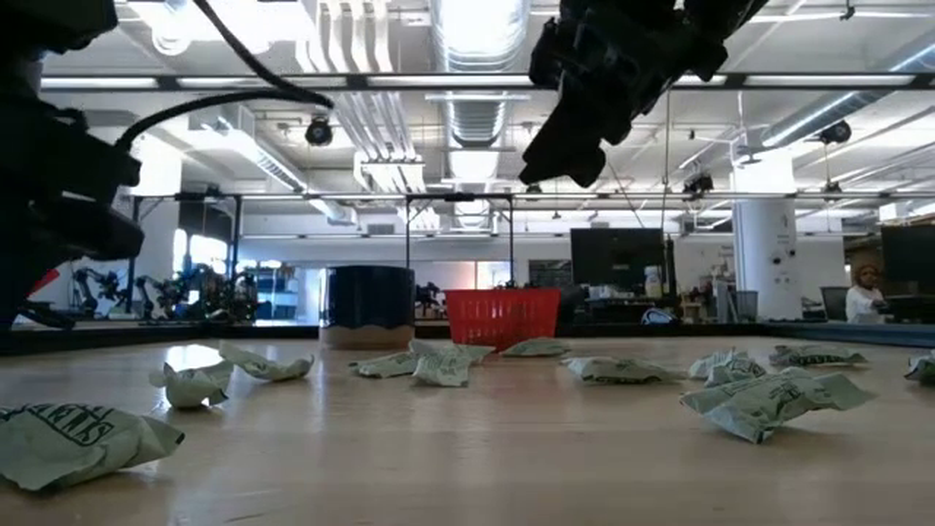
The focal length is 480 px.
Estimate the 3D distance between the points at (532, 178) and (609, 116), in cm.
8.1
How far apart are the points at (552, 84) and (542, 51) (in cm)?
3.6
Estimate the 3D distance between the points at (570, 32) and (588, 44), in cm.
3.5
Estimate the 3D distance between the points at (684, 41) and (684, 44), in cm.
0.2
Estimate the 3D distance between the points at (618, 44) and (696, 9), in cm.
16.3
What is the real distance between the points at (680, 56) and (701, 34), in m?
0.03
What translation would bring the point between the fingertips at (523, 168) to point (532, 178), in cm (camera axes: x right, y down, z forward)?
0.9, 0.6, 1.3
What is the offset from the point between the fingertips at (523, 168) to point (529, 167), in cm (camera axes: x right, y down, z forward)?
0.7, -0.5, 1.7
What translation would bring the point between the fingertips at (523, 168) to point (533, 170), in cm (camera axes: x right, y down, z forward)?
1.1, -0.2, 1.6
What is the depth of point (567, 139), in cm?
37.8
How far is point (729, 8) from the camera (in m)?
0.41
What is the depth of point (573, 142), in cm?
38.1
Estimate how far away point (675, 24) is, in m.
0.42
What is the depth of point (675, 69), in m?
0.42
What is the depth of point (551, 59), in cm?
42.3
